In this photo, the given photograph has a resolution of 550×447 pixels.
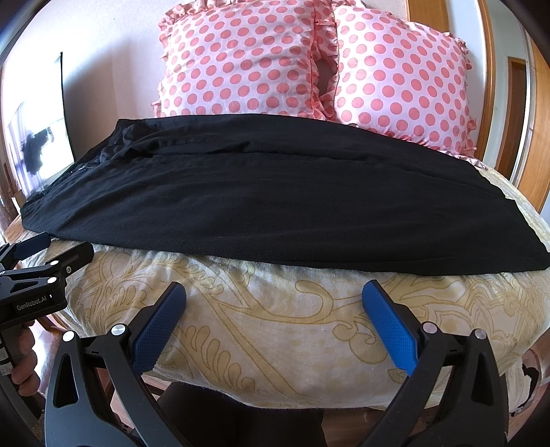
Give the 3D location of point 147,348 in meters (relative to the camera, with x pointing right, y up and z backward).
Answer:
(-0.049, -0.049, -0.061)

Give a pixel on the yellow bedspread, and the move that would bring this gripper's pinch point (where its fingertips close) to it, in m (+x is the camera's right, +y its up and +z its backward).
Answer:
(275, 309), offset (-0.001, -0.008, 0.026)

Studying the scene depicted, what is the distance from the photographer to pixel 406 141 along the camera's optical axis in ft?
1.154

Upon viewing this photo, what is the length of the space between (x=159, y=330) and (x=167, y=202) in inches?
5.66

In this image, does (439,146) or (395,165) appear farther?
(439,146)

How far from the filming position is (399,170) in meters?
0.232

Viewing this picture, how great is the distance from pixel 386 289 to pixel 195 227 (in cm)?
13.9

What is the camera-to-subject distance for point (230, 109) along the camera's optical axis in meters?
0.434

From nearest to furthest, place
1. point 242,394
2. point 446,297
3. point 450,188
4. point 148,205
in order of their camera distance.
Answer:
point 242,394 < point 446,297 < point 148,205 < point 450,188

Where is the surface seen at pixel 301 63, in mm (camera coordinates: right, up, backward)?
(64, 378, -393)

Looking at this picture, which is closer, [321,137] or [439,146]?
[321,137]

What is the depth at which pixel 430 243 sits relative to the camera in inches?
5.13

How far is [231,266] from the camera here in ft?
0.421

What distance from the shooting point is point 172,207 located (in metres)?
0.179

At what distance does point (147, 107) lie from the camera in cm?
57.7

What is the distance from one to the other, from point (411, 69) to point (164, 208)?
54.3 centimetres

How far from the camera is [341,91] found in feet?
1.371

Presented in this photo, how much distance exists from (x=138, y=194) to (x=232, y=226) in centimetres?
14.2
